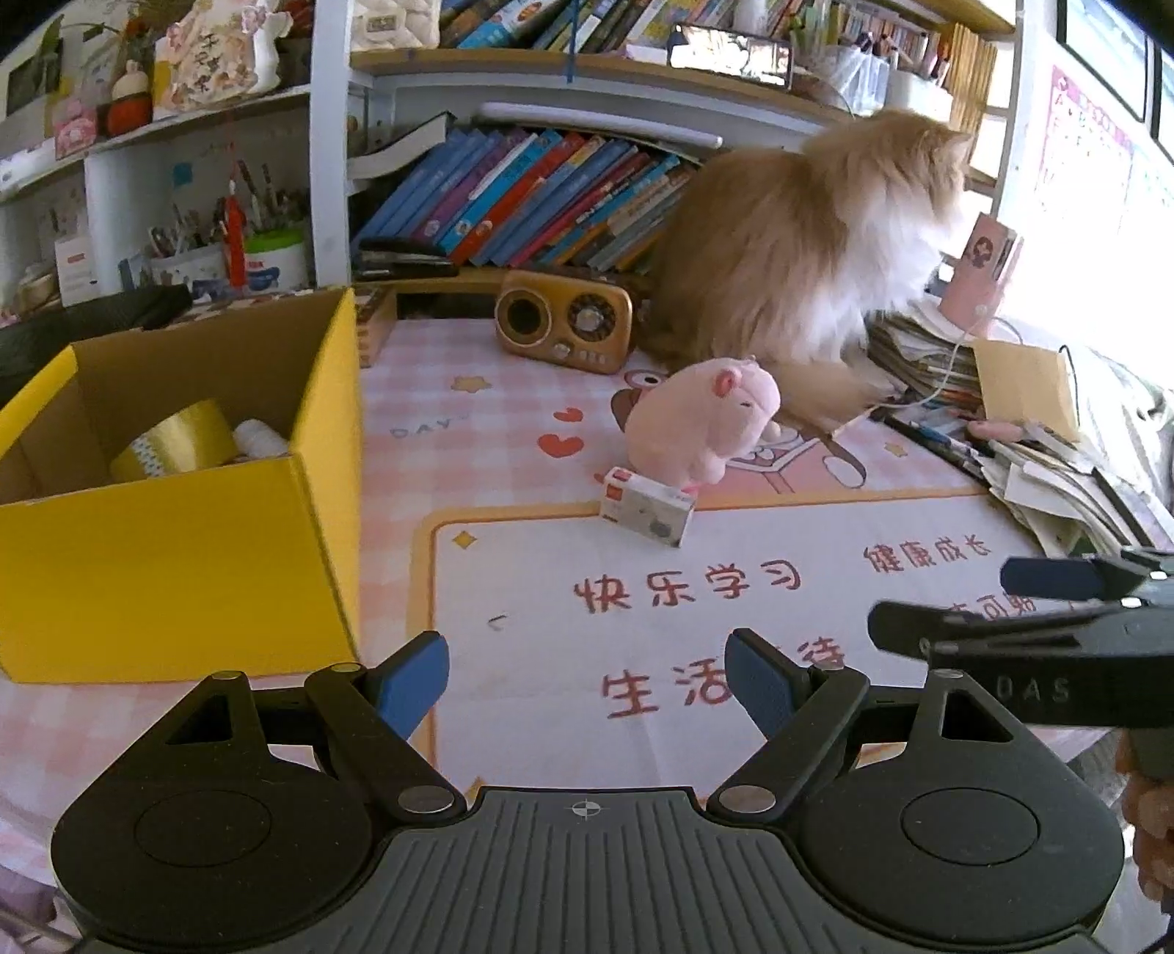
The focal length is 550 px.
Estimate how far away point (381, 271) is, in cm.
58.3
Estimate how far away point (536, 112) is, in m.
0.510
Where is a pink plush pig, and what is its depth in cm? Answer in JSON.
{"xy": [705, 419], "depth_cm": 31.5}
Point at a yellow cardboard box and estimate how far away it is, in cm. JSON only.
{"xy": [177, 500], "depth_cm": 15.0}
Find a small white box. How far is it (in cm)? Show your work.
Pixel: (648, 507)
Endpoints: (603, 489), (687, 523)
Size in pixels = √((687 − 603)² + (523 − 489)²) = 91 px
Physical size ≈ 5.3 cm
Distance = focal length × physical size / size in pixels = 550 × 5.3 / 91 = 32.0 cm
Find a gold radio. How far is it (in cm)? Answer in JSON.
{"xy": [563, 331], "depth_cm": 48.5}
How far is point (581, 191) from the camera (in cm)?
60.8
